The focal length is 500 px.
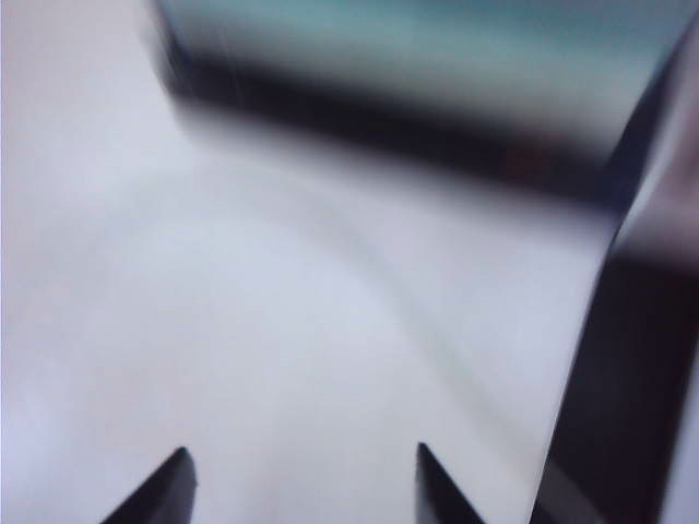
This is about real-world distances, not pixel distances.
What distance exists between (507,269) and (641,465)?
133 millimetres

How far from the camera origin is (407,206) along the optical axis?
0.33 metres

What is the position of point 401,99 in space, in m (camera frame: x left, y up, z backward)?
(-0.026, 0.091, -0.282)

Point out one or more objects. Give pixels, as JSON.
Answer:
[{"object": "cable", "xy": [406, 311]}]

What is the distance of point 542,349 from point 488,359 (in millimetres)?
32

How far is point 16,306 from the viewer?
1.239 ft

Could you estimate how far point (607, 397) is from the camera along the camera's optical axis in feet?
0.96

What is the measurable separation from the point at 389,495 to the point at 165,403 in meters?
0.16

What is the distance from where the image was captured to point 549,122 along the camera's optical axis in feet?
0.84

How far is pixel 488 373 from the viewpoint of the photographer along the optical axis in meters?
0.31

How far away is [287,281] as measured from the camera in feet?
1.12

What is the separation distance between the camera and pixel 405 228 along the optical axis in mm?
329

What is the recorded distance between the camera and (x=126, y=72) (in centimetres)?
38.2

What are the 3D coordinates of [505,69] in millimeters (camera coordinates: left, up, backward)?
(-72, 93, -242)

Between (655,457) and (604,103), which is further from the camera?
(655,457)

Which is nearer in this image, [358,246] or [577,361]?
[577,361]

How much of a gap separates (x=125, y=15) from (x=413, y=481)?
39.9 centimetres
